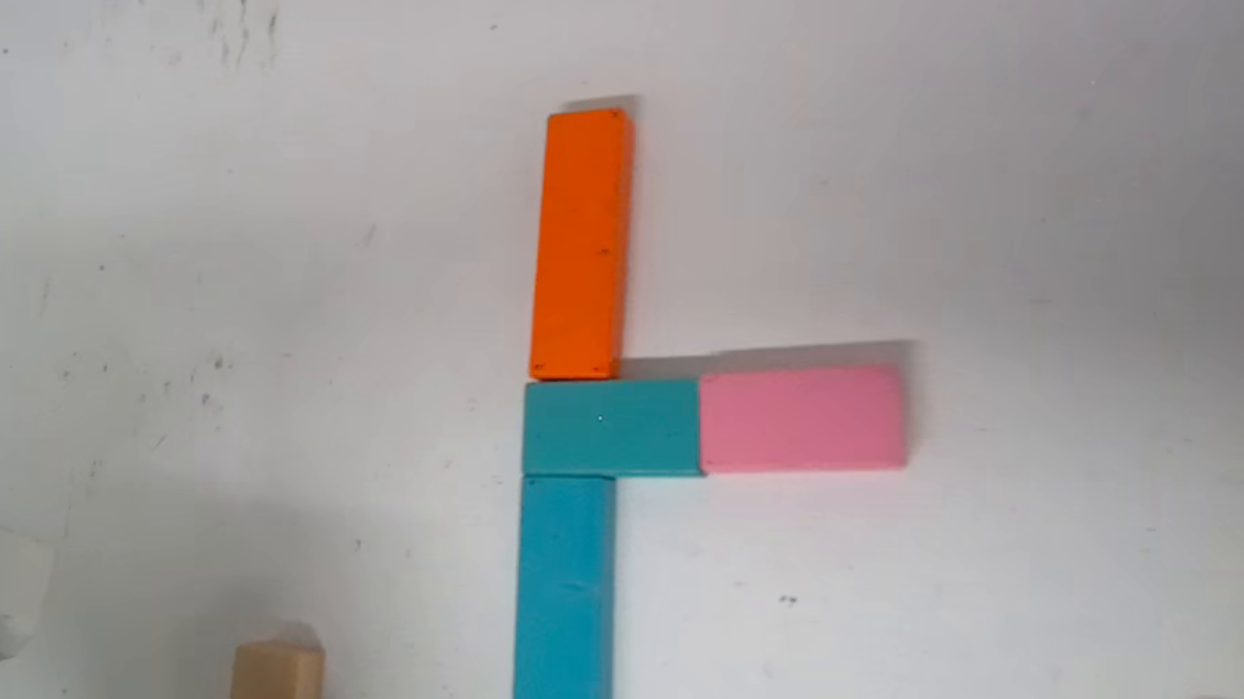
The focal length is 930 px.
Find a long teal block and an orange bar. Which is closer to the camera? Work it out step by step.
Long teal block: at (560, 673), depth ≈ 28.5 cm
Orange bar: at (588, 136), depth ≈ 31.9 cm
Depths: 28.5 < 31.9
Closer to the camera: long teal block
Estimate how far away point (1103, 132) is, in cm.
27.5
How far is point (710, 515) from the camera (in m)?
0.29
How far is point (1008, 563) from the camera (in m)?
0.26
